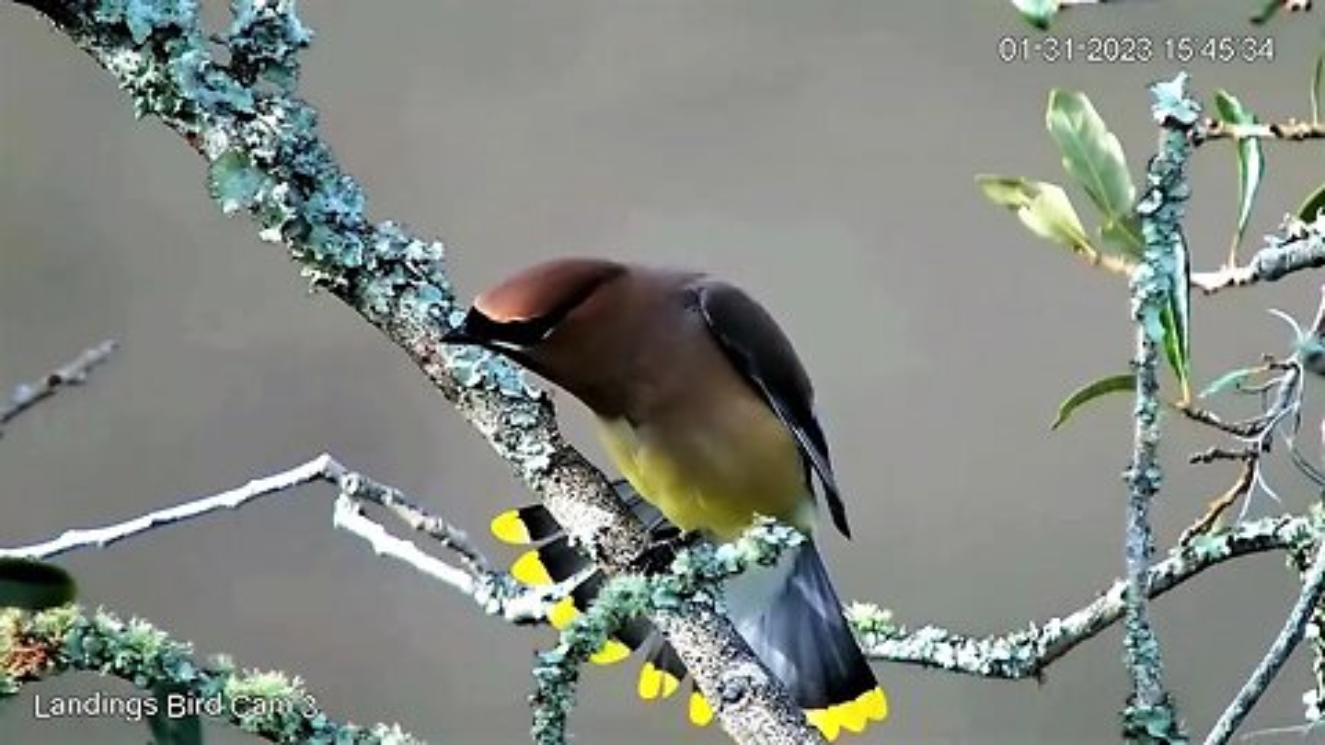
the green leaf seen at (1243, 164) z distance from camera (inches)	29
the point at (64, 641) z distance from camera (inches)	24
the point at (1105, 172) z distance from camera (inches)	28
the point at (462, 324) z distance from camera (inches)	27
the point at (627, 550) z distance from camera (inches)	27
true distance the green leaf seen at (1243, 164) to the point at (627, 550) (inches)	7
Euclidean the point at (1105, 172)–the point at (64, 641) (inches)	11
